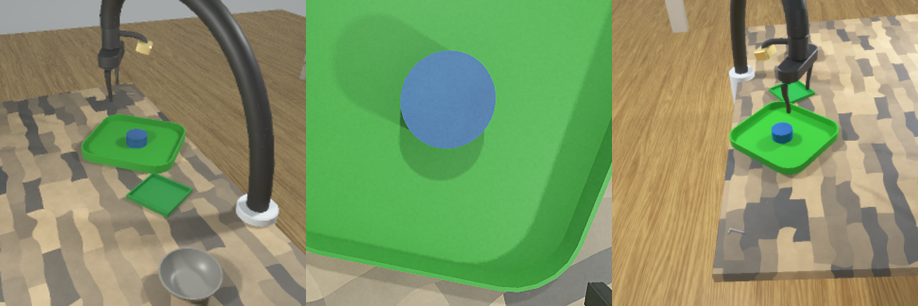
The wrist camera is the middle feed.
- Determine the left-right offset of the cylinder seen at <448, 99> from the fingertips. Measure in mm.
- 14 mm to the right
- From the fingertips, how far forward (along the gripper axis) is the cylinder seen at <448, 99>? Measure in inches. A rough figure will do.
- 5 in
